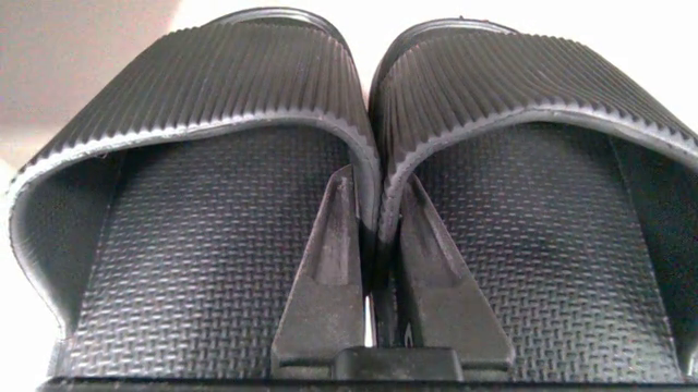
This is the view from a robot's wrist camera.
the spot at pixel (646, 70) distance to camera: 36.6 cm
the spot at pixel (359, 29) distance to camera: 30.7 cm
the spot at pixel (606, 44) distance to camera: 34.5 cm
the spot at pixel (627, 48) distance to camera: 35.2 cm
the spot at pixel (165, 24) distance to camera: 29.9 cm
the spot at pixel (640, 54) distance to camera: 35.7 cm
